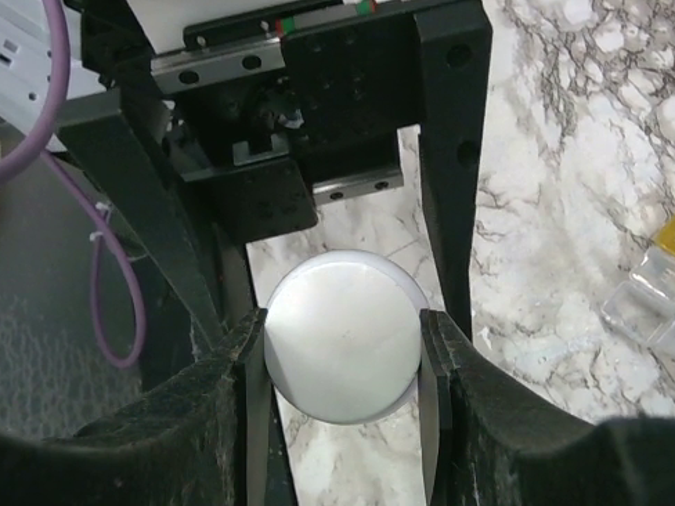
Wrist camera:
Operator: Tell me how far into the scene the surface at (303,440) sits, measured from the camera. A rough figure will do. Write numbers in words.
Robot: four hundred twenty-four millimetres
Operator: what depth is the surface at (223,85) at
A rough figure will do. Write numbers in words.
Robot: one hundred seventy-seven millimetres
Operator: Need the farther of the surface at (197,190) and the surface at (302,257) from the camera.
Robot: the surface at (302,257)
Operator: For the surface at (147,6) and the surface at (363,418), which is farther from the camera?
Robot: the surface at (147,6)
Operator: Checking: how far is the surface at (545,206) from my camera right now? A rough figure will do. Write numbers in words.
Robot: four hundred six millimetres
